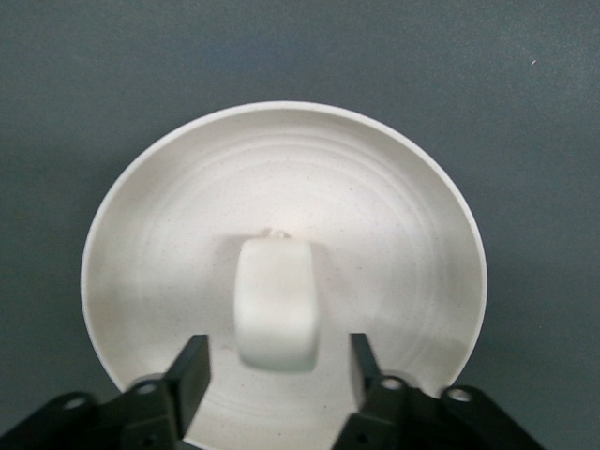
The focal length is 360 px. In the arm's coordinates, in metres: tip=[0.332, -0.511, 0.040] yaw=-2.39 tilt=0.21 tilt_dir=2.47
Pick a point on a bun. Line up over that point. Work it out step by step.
Bun: at (274, 302)
Spot straight below the gripper: (280, 364)
Gap right in the image ≈ -0.002 m
Gap up in the image ≈ 0.028 m
Image right, in the arm's axes = (cos(yaw), sin(yaw)) = (cos(-2.39), sin(-2.39)) = (-0.731, -0.683)
Image up, in the arm's axes = (-sin(yaw), cos(yaw)) = (0.683, -0.731)
Move = gap right · image right + gap up · image up = -0.002 · (-0.731, -0.683) + 0.028 · (0.683, -0.731) = (0.021, -0.019) m
New position = tip + move = (0.332, -0.511) + (0.021, -0.019) = (0.353, -0.530) m
Distance to move = √(0.021² + (-0.019)²) = 0.028 m
Lined up already (within 0.02 m)? 0.028 ≥ 0.02, so no
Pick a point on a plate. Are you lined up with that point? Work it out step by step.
Plate: at (282, 169)
Spot straight below the gripper: (280, 364)
Gap right in the image ≈ 0.003 m
Gap up in the image ≈ 0.084 m
Image right, in the arm's axes = (cos(yaw), sin(yaw)) = (cos(-2.39), sin(-2.39)) = (-0.731, -0.683)
Image up, in the arm's axes = (-sin(yaw), cos(yaw)) = (0.683, -0.731)
Move = gap right · image right + gap up · image up = 0.003 · (-0.731, -0.683) + 0.084 · (0.683, -0.731) = (0.055, -0.063) m
New position = tip + move = (0.332, -0.511) + (0.055, -0.063) = (0.387, -0.574) m
Distance to move = √(0.055² + (-0.063)²) = 0.084 m
Lined up (within 0.02 m)? 0.084 ≥ 0.02, so no
